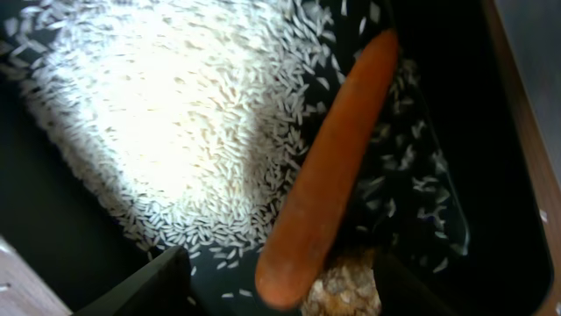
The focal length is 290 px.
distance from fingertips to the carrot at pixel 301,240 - 34mm.
